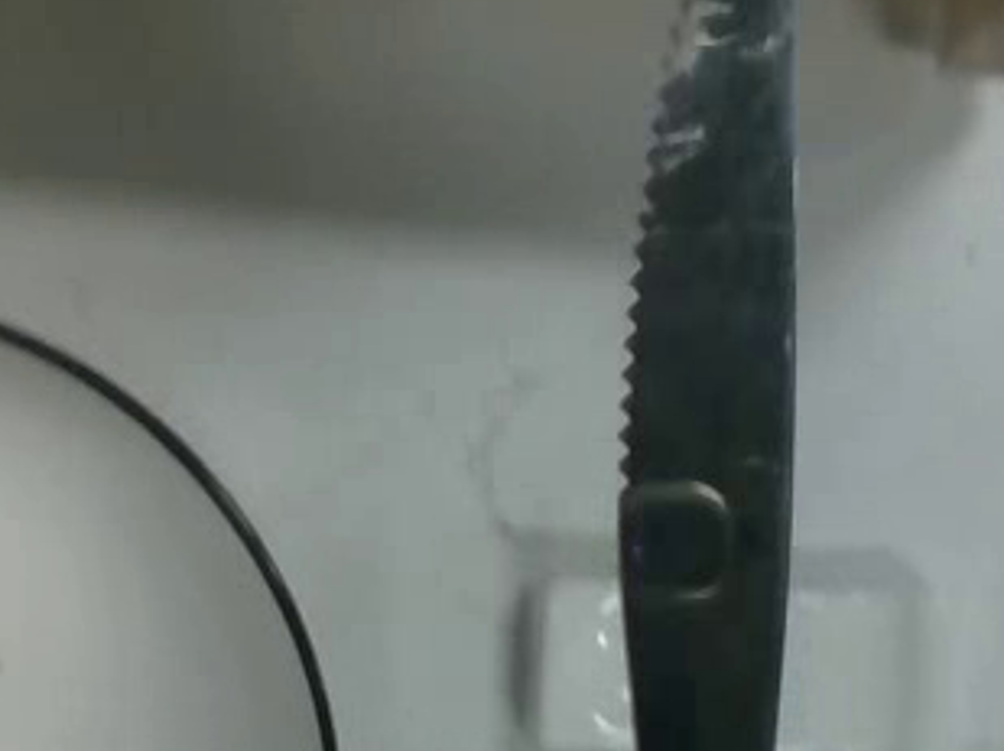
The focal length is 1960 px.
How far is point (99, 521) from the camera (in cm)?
34.8
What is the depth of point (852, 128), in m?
0.350
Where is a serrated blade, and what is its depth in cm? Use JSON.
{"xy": [713, 346], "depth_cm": 17.3}
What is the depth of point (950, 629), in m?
0.343
